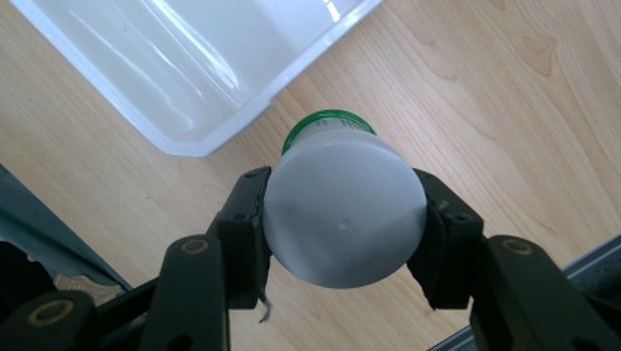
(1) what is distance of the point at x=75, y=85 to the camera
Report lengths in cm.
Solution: roughly 26cm
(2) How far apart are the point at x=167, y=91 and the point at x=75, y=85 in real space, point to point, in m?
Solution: roughly 0.08m
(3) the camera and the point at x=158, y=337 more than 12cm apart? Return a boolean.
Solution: false
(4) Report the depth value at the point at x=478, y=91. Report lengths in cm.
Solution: roughly 26cm
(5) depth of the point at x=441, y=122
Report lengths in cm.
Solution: roughly 27cm
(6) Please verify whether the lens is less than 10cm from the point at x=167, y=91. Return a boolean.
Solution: false
